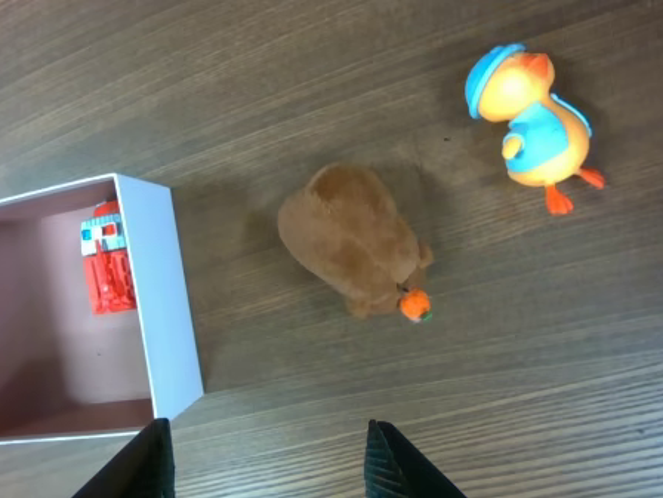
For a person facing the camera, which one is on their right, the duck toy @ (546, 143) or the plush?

the plush

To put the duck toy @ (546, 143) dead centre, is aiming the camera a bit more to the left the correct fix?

no

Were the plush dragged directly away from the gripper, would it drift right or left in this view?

right

